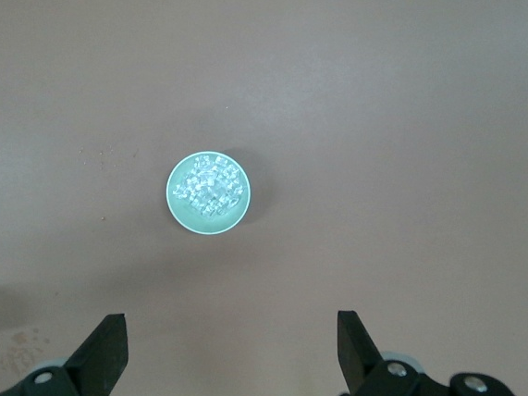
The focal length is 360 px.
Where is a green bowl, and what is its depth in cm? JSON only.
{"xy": [191, 219], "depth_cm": 59.4}
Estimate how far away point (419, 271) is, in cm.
64.9
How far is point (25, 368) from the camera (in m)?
0.660
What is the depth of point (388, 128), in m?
0.614
